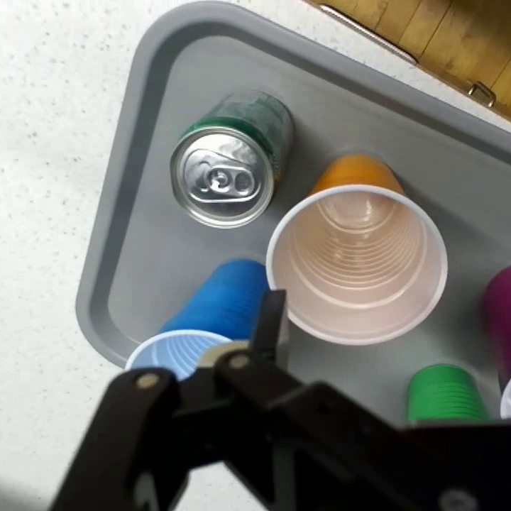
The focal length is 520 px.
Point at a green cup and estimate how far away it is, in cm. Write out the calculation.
Location: (443, 396)
Opposite edges: (408, 394), (477, 391)
Size in pixels = sqrt((477 - 408)^2 + (394 - 391)^2) = 69 px
True size: about 5.5 cm
Depth = focal length * true size / size in pixels = 520 * 5.5 / 69 = 41.4 cm
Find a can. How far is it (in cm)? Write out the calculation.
Location: (231, 151)
Opposite edges: (182, 135), (280, 178)
Size in pixels = sqrt((280 - 182)^2 + (178 - 135)^2) = 107 px
True size: about 5.2 cm
Depth = focal length * true size / size in pixels = 520 * 5.2 / 107 = 25.3 cm
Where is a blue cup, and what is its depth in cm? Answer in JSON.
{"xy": [219, 311], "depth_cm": 31.9}
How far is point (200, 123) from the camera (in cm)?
26.0
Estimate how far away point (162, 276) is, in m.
0.41
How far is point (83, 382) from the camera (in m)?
0.47
